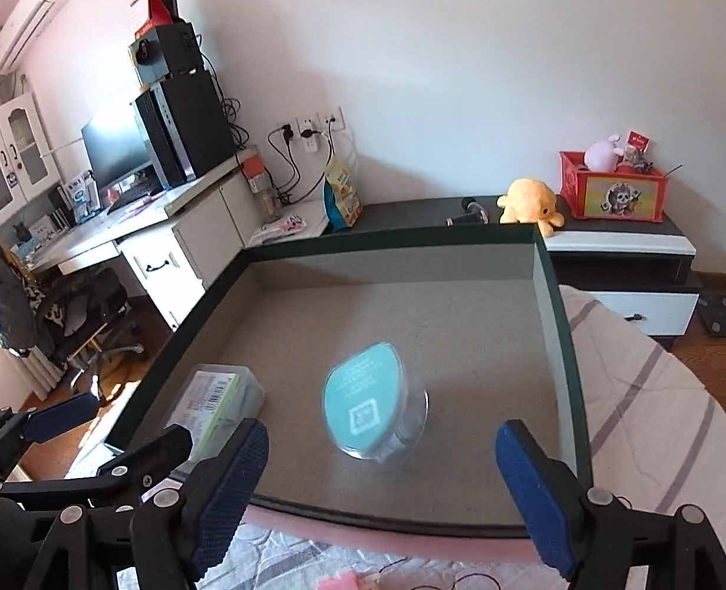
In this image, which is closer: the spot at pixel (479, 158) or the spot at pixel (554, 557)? That's the spot at pixel (554, 557).
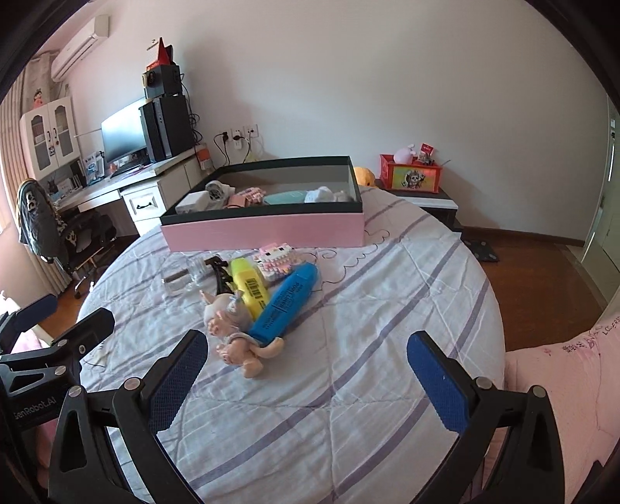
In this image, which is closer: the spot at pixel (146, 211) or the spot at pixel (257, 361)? That's the spot at pixel (257, 361).
